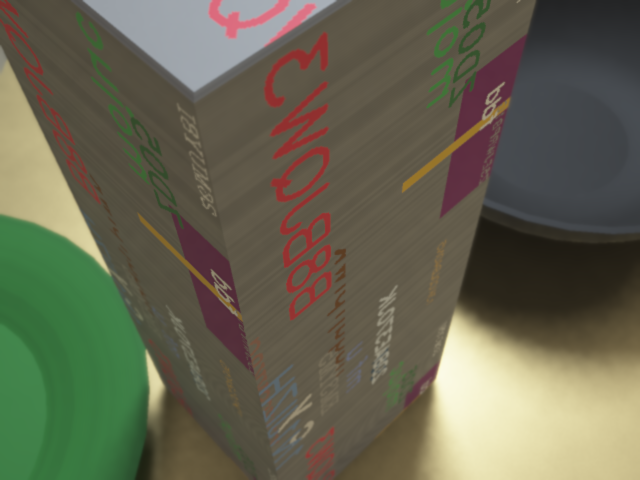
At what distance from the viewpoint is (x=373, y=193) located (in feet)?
0.482

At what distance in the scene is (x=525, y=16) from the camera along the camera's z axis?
14.7cm

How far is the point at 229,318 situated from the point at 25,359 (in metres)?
0.184

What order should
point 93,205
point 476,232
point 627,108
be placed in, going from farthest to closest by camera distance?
point 627,108 → point 476,232 → point 93,205

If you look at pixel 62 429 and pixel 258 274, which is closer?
pixel 258 274

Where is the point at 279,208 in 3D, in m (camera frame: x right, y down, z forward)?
(-0.007, -0.005, 0.124)

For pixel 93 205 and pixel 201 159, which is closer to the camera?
pixel 201 159

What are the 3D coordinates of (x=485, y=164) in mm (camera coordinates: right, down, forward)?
(40, -18, 183)

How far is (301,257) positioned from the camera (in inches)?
5.57

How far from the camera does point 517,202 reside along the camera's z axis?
13.23 inches

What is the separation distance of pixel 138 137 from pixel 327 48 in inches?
1.36

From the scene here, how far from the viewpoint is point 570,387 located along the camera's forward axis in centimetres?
29.2

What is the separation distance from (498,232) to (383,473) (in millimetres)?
120

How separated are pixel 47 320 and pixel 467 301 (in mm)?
171

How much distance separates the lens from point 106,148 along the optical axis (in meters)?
0.139

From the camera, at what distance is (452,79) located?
141mm

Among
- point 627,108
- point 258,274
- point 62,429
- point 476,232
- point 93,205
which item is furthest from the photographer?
point 627,108

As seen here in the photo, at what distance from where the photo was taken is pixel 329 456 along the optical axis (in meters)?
0.249

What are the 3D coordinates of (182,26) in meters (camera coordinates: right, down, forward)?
(-0.018, -0.028, 0.100)

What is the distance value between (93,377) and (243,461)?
0.071 meters

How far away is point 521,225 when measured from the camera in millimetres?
284

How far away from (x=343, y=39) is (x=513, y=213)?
184mm

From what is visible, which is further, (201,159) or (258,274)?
(258,274)
